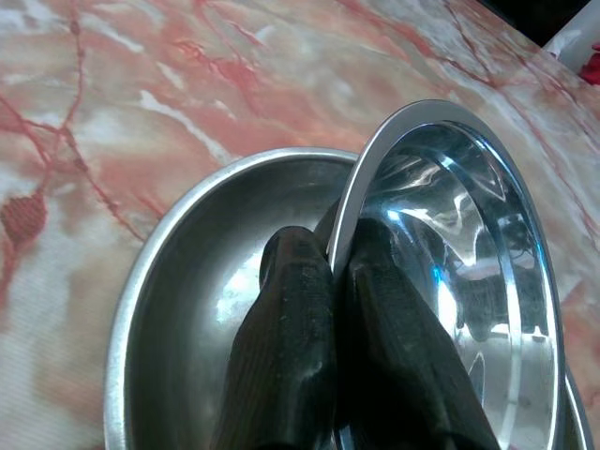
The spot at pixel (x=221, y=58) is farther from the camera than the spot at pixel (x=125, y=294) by 14 centimetres.
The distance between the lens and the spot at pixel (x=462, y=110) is 14 centimetres.
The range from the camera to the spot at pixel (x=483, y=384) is 17 centimetres.
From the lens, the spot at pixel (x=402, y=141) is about 11 centimetres away.
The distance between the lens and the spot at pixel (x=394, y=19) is 44 centimetres.
